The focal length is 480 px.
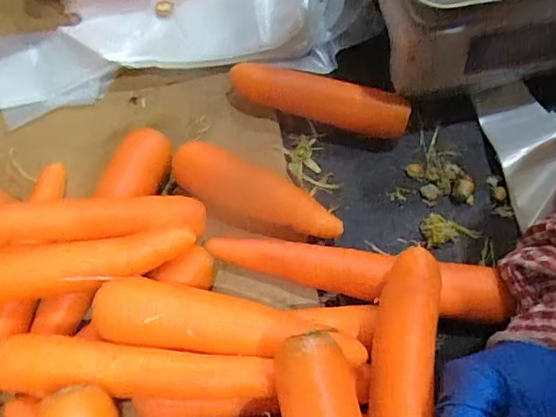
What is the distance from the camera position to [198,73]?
0.400 m

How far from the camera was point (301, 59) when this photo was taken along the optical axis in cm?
40.6

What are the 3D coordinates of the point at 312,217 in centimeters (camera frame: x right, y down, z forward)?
(2.5, 0.7, 34.5)

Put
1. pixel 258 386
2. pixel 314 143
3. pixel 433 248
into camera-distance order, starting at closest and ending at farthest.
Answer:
pixel 258 386
pixel 433 248
pixel 314 143

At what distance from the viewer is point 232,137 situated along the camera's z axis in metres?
0.390

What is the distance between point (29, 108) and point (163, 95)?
0.374 ft

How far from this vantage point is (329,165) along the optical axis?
15.09 inches

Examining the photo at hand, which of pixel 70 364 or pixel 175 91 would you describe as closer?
pixel 70 364

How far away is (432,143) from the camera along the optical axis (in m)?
0.381

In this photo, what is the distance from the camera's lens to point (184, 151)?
1.148 ft

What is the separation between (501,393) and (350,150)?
0.679 ft

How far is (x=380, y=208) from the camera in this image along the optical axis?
0.371 meters

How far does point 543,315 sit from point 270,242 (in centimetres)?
17.5

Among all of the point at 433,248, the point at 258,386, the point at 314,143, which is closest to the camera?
the point at 258,386

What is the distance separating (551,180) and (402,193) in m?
0.104

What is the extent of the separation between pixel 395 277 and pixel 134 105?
0.254m

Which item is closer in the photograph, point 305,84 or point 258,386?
point 258,386

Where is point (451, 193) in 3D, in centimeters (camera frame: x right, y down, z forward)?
(13.3, -1.2, 36.6)

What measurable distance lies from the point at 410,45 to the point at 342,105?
6.4 cm

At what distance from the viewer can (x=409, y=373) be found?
0.872 ft

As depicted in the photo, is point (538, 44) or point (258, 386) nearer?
point (258, 386)

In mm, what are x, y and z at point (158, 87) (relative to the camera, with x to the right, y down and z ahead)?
(-102, -103, 405)

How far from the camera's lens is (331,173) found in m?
0.381
